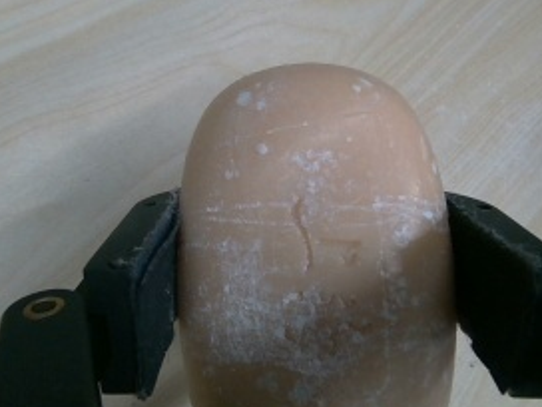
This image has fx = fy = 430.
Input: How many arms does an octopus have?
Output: Eight arms
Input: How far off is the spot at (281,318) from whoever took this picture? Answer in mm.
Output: 76
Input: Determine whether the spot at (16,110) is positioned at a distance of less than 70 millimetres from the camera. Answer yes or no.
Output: No
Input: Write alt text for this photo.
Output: A smooth, rounded peach-tan object with white scuffs sits between two black gripper jaws above a pale wood-grain surface.
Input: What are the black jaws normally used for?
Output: They are used for gripping and holding objects.
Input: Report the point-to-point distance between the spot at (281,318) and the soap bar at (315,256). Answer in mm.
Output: 12
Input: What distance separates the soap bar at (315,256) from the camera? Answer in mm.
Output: 76
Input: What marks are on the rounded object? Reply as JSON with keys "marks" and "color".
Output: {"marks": "scuffs and specks", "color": "white"}
